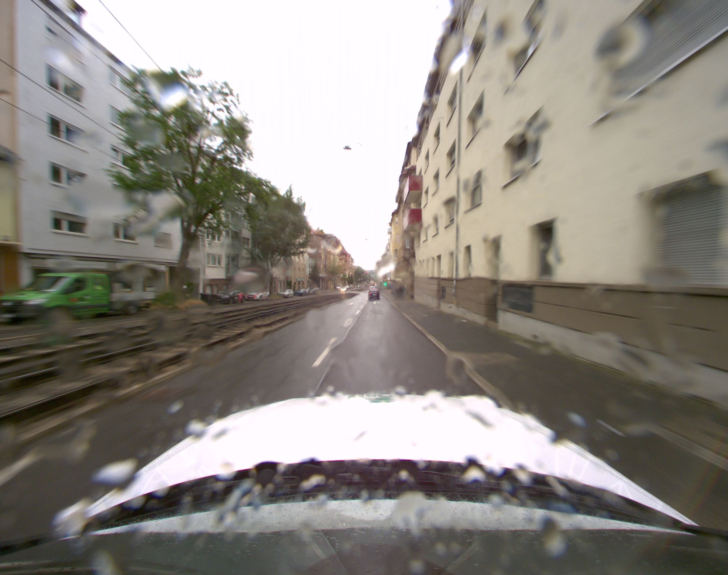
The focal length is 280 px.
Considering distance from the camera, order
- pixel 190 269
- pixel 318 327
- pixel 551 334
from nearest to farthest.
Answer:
pixel 551 334, pixel 318 327, pixel 190 269

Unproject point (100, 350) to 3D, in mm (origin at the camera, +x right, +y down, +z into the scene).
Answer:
(-6201, 1461, 6771)

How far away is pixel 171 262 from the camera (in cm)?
2618

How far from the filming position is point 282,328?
438 inches

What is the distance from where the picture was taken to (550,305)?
6391mm

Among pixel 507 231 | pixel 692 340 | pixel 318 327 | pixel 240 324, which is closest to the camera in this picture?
pixel 692 340

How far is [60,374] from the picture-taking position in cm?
527

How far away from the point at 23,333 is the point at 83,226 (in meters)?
12.7

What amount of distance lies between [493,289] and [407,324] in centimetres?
366

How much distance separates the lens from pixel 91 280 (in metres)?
14.2

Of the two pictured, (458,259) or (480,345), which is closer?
(480,345)

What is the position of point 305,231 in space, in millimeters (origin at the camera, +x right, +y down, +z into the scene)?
(-8493, -8053, 41599)

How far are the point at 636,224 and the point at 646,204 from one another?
0.33m

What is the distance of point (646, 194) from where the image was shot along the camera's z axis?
14.1 feet

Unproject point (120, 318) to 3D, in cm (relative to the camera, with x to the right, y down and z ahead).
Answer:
(-1244, 156, 1470)

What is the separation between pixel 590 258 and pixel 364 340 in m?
5.73

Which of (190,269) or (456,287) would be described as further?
(190,269)

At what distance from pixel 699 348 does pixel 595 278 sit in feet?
6.41

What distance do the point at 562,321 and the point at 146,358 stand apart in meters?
9.34

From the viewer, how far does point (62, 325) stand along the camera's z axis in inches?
502

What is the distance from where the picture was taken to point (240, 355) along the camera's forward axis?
6.71 meters

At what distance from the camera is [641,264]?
14.3 ft
